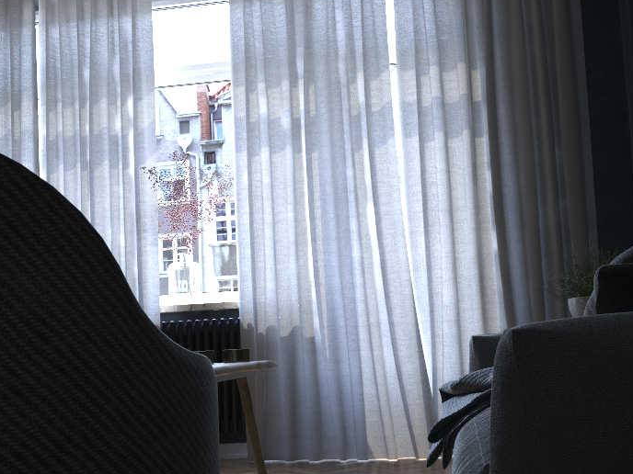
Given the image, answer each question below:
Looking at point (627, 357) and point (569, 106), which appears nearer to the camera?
point (627, 357)

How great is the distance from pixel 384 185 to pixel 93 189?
1.57m

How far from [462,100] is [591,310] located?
3.25 meters

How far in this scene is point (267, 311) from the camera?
4.22 meters

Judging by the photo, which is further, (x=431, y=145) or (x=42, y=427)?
(x=431, y=145)

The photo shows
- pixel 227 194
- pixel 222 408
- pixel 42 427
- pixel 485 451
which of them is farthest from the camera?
pixel 227 194

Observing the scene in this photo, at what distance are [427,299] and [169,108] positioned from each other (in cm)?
195

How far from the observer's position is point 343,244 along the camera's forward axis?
13.6ft

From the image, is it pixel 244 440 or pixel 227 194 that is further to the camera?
pixel 227 194

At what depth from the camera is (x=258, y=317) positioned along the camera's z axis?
4180 mm

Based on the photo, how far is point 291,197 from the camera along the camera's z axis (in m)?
4.28

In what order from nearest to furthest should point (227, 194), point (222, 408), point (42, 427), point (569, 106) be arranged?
point (42, 427) → point (569, 106) → point (222, 408) → point (227, 194)

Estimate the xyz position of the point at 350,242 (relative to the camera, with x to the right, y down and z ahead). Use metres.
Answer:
(0.17, 0.03, 4.14)

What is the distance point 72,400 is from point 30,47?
4.26 meters

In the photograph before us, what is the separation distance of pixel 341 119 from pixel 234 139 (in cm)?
59

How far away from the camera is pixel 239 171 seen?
14.2 feet

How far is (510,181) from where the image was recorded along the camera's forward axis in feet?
13.4

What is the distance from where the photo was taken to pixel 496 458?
0.91 m

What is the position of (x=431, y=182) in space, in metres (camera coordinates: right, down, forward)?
(0.58, -0.28, 4.11)

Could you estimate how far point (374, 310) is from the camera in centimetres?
405

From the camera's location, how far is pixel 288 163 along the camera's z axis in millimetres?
4305

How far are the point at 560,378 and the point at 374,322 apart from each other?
3228 millimetres

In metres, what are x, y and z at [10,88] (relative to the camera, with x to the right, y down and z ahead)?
(-1.73, -0.84, 4.69)
